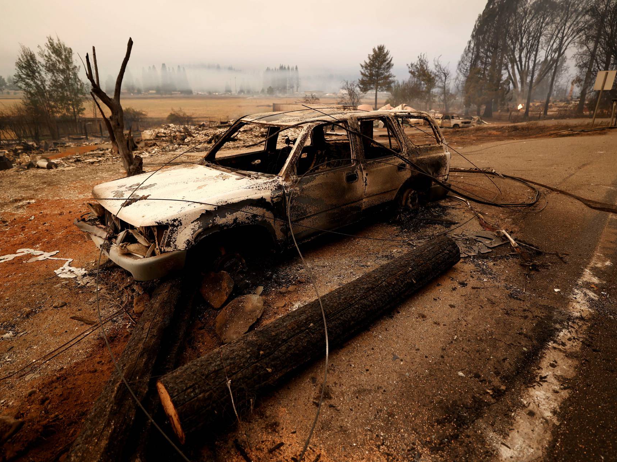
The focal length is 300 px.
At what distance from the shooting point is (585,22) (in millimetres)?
32914

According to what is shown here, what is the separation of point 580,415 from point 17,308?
4833 mm

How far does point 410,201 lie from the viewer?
4.83 m

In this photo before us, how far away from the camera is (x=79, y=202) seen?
657 cm

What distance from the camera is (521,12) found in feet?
119

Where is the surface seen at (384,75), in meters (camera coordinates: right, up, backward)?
(9.04, 18.47, -35.74)

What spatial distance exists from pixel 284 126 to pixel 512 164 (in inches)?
317

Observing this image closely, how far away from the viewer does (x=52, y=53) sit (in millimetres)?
23617

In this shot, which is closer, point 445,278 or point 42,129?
point 445,278

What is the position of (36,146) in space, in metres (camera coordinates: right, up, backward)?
(-14.38, 4.48, -16.10)

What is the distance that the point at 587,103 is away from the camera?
106 ft

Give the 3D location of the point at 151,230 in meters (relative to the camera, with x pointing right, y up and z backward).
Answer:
(-1.40, 0.01, -2.72)

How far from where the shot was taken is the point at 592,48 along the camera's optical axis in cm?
3325

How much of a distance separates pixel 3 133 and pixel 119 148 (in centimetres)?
1756

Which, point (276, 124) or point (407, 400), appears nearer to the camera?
point (407, 400)

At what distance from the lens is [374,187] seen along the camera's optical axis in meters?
4.03

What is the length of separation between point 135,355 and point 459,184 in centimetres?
680

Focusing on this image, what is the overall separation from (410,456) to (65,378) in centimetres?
250

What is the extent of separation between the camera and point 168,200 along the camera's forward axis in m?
2.75

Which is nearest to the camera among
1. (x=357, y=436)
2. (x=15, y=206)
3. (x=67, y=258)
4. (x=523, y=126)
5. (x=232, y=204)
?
(x=357, y=436)

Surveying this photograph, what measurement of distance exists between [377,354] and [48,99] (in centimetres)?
3191

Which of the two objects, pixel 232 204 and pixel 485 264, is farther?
pixel 485 264

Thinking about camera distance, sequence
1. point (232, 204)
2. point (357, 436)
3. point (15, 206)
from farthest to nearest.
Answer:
point (15, 206) → point (232, 204) → point (357, 436)
